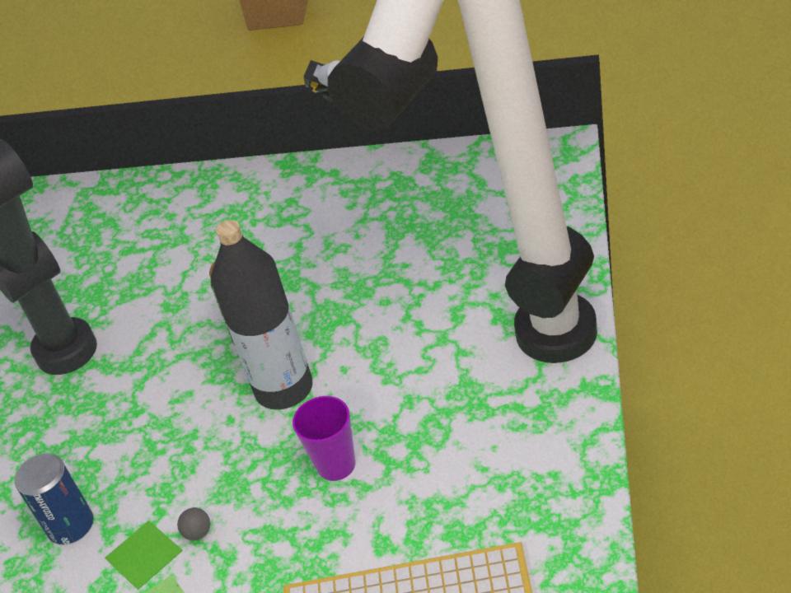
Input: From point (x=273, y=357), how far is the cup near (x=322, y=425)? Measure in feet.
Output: 0.4
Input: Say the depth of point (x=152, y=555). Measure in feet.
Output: 5.2
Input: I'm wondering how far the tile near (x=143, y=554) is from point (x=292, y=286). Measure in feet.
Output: 1.7
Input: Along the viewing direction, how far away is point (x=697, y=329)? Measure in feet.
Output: 8.9
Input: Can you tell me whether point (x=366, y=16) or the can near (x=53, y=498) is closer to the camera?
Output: can near (x=53, y=498)
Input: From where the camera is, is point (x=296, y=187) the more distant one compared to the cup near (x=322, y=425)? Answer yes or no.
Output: yes
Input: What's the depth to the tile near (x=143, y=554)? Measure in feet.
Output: 5.2
